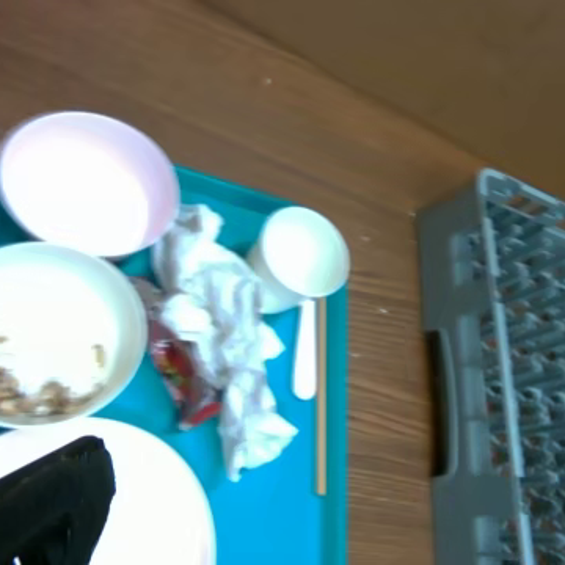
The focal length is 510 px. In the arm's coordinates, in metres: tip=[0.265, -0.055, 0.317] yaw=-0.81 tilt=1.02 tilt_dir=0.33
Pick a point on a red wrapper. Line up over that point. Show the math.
Red wrapper: at (179, 369)
Where the gripper would land: (79, 499)
Gap right in the picture ~ 0.047 m
Gap up in the picture ~ 0.092 m
Picture right, in the arm's axes = (cos(yaw), sin(yaw)) = (cos(-0.81), sin(-0.81)) = (0.689, -0.724)
Picture up, in the arm's axes = (-sin(yaw), cos(yaw)) = (0.724, 0.689)
Move = gap right * picture right + gap up * picture up = 0.047 * (0.689, -0.724) + 0.092 * (0.724, 0.689) = (0.099, 0.029) m
Goal = tip + move = (0.265, -0.055) + (0.099, 0.029) = (0.364, -0.026) m
Distance to move = sqrt(0.099**2 + 0.029**2) = 0.103 m
Lined up before moving (within 0.02 m)? 0.103 >= 0.02, so no
